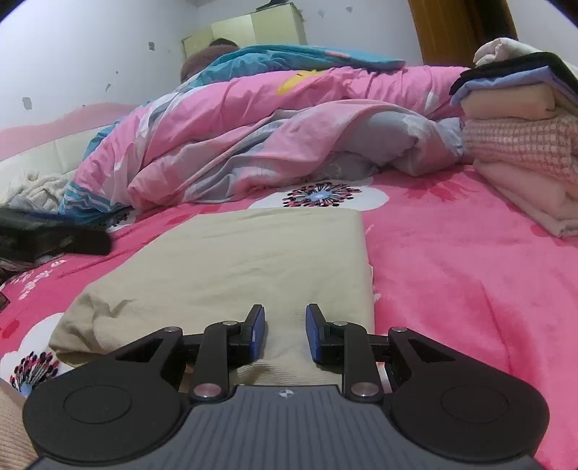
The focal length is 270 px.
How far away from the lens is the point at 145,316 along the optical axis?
142 millimetres

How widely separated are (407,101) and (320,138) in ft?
0.78

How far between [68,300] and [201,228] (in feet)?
0.77

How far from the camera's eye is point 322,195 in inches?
18.55

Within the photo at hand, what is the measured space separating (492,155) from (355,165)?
26.9 cm

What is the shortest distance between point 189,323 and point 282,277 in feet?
0.22

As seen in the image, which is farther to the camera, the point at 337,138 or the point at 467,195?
the point at 337,138

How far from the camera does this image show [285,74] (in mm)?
528

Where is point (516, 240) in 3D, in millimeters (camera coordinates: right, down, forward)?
(258, -8, 222)

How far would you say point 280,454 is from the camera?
1.51 inches

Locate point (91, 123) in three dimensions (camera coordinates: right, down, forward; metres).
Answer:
(-1.141, -0.717, 1.135)

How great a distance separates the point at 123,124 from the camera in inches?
21.11

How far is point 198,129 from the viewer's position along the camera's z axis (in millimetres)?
534

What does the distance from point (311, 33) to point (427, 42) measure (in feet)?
3.55

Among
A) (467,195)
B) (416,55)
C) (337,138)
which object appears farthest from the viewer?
(416,55)

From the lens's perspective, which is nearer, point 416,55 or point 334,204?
point 334,204

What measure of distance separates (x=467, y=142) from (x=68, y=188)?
36.98 inches

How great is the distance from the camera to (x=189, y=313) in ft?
0.49

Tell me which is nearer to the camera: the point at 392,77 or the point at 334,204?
the point at 334,204

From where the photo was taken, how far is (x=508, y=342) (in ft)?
0.38

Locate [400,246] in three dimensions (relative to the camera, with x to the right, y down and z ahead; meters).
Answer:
(0.115, -0.001, 0.256)

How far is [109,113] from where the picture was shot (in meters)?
1.27

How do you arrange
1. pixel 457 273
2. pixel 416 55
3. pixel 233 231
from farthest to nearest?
pixel 416 55, pixel 233 231, pixel 457 273
